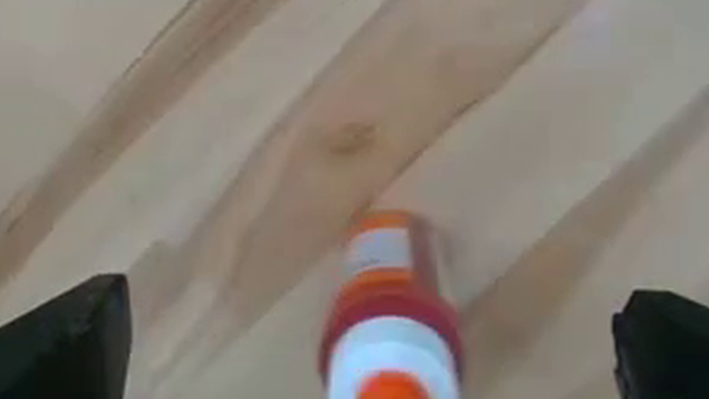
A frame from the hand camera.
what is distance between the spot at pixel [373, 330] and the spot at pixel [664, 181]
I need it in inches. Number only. 4.9
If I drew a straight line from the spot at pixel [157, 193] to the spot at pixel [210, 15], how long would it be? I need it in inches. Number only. 2.4
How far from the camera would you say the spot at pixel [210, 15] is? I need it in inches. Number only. 9.4
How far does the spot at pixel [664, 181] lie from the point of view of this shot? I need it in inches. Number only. 9.7
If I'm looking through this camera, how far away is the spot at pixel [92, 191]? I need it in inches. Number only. 10.0
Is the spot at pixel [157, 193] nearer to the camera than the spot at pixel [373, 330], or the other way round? spot at pixel [373, 330]
